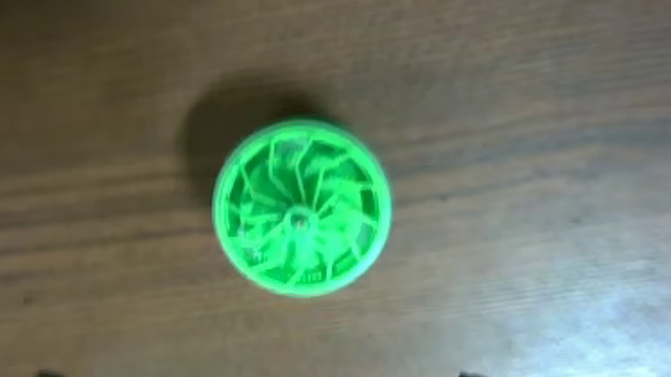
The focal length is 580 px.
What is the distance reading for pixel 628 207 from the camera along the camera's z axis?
200 mm

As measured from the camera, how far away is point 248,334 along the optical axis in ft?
0.662

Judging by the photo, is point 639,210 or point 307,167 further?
point 639,210

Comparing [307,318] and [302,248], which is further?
[307,318]

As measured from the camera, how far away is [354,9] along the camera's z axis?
18.4 centimetres

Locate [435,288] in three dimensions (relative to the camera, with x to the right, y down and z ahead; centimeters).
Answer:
(3.2, 3.4, 20.2)

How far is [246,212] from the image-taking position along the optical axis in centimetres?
16.8

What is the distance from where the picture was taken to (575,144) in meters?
0.195

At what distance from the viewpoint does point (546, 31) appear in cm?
18.9

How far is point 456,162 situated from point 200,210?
85 millimetres

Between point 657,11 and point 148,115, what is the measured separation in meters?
0.159

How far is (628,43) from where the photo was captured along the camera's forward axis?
191 mm

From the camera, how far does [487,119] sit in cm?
19.2

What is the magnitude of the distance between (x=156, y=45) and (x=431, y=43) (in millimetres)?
87

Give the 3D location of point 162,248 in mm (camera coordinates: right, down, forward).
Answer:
(-60, 21, 194)

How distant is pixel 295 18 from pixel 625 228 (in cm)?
12.5

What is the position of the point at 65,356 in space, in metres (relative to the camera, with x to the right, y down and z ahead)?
(-0.099, 0.062, 0.200)

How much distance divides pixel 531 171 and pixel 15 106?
17.1 cm

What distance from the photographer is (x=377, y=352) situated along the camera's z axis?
0.674 feet

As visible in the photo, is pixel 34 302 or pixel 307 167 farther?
pixel 34 302
